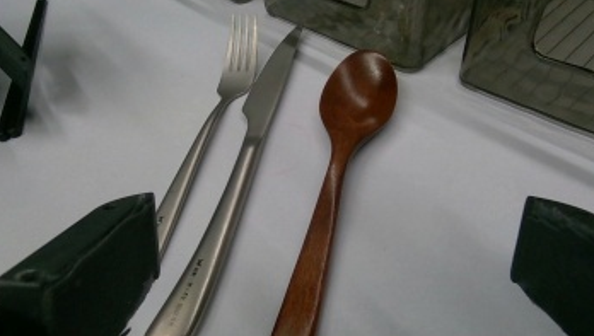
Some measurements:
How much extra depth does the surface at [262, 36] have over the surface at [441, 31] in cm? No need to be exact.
around 6cm
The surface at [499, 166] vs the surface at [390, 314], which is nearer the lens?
the surface at [390, 314]
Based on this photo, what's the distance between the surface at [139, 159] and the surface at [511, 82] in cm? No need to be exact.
around 21cm
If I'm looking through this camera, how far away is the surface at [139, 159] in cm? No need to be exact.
around 21cm
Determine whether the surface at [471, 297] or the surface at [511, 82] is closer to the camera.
the surface at [471, 297]
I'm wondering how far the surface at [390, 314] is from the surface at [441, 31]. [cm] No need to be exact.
around 17cm
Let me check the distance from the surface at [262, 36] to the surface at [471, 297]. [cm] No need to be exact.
around 23cm
